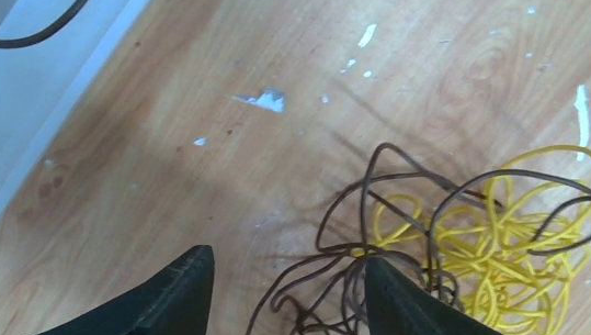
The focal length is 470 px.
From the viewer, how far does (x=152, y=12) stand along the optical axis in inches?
6.07

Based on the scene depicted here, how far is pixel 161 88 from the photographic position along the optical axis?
16.1 cm

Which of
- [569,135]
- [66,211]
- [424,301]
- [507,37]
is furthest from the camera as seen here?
[569,135]

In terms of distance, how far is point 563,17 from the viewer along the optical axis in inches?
7.43

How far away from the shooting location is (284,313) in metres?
0.200

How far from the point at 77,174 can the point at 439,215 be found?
0.144 m

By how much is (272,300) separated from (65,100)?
11.5cm

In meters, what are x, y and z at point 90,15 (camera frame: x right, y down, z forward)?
(-0.048, -0.035, 0.113)

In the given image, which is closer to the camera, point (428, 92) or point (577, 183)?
point (428, 92)

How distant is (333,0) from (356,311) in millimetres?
127

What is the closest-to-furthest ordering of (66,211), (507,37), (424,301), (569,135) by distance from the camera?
1. (424,301)
2. (66,211)
3. (507,37)
4. (569,135)

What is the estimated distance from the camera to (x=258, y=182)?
179 mm

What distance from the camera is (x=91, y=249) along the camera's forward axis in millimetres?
172

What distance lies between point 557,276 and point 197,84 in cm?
18.6

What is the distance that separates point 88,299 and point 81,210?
0.121 ft

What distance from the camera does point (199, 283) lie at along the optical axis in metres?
0.128

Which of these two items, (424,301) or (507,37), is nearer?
(424,301)

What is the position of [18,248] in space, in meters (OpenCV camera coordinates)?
(-0.099, 0.029, 0.165)

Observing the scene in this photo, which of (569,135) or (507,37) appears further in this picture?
(569,135)

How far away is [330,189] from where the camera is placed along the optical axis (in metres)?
0.187

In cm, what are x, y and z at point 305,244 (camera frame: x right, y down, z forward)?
(0.4, 3.1, 19.2)

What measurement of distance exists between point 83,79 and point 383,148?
4.35 inches

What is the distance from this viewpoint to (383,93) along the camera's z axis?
0.181m
